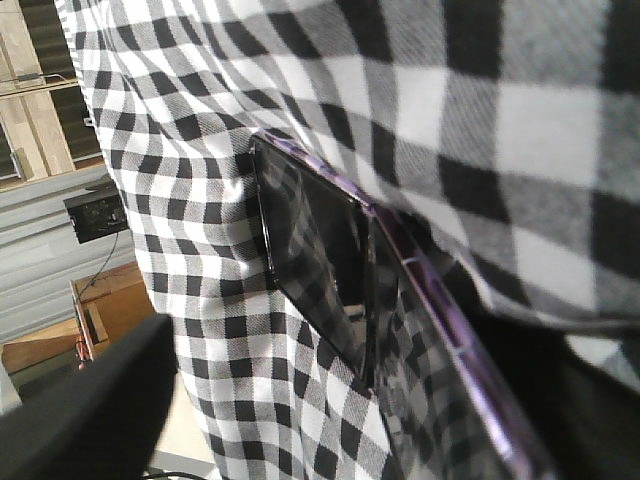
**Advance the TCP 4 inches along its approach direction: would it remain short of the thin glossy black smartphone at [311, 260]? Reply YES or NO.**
NO

